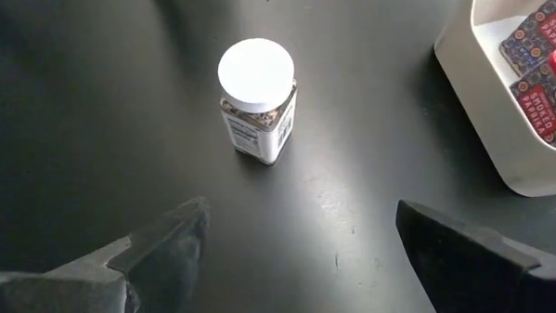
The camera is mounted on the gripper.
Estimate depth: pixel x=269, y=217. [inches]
10.4

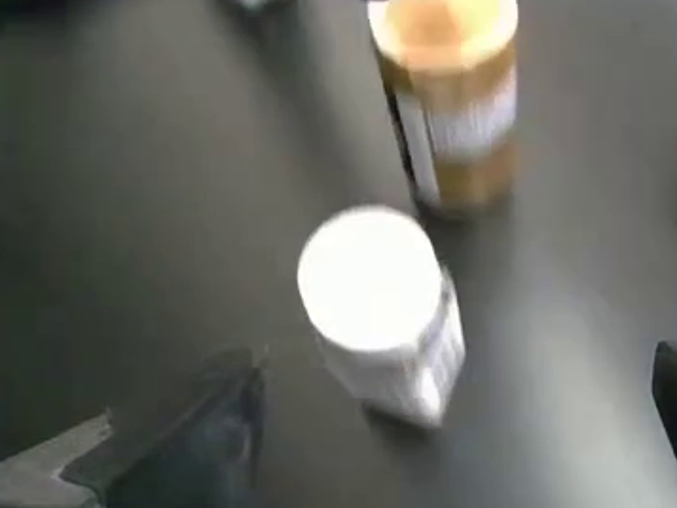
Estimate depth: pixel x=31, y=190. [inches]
16.5

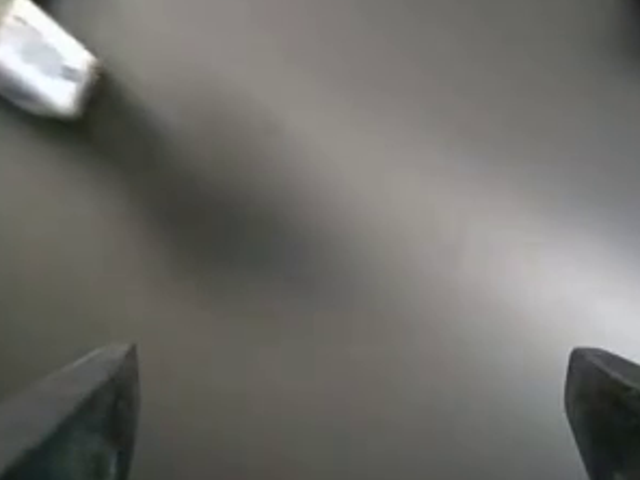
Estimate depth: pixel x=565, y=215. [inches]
12.2

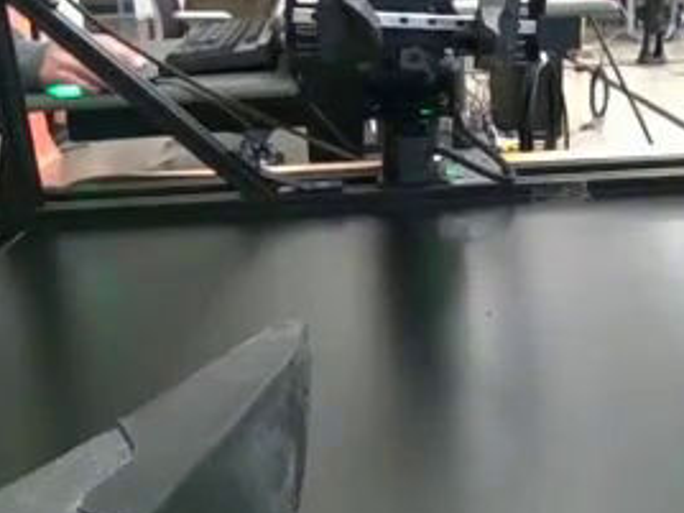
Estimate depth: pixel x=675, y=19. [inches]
174.3

